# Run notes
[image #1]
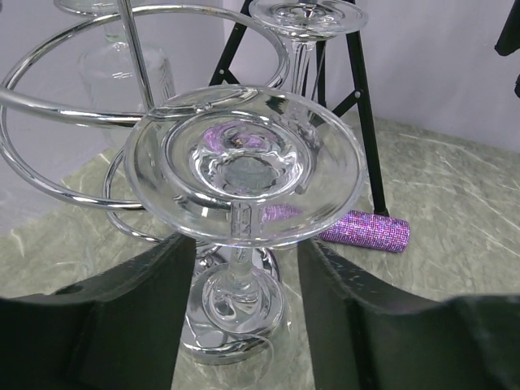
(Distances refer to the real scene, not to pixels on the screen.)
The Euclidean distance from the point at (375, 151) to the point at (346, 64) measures 31.3 cm.
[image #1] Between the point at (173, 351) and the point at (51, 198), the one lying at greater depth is the point at (51, 198).
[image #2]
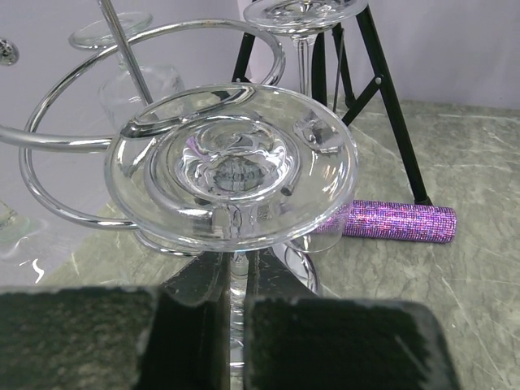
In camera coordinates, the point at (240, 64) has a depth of 35.3 cm.
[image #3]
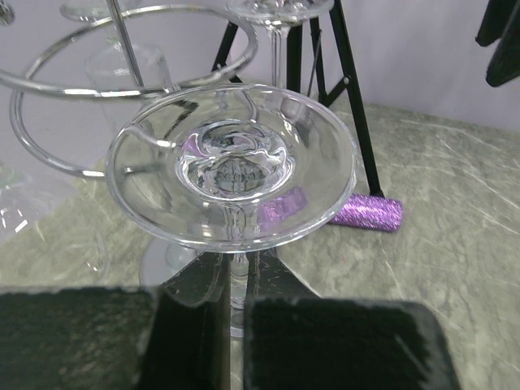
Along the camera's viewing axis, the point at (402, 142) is 49.9 cm out.
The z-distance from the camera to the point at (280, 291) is 7.6 cm.
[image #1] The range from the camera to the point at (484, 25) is 46.1 cm.
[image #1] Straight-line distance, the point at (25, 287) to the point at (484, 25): 67.6 cm.
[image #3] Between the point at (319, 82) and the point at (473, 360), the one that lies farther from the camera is the point at (319, 82).
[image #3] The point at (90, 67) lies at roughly 26.1 cm from the camera.
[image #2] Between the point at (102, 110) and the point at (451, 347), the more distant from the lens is the point at (102, 110).
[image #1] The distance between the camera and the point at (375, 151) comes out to 34.1 cm.
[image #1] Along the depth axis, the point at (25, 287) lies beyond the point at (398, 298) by 24.6 cm.
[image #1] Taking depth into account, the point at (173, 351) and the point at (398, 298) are 8.4 cm apart.
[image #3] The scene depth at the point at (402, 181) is 43.3 cm.
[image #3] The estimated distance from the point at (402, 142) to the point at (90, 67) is 43.7 cm.
